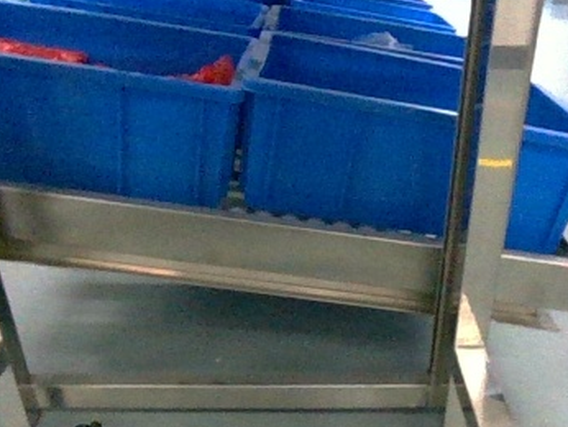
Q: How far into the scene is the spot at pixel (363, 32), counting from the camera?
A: About 152.0 cm.
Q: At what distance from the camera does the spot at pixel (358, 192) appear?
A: About 87.9 cm.
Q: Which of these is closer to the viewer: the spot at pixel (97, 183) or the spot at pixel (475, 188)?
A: The spot at pixel (475, 188).
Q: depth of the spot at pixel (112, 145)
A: About 85.1 cm.
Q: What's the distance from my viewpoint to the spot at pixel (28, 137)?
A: About 85.4 cm.
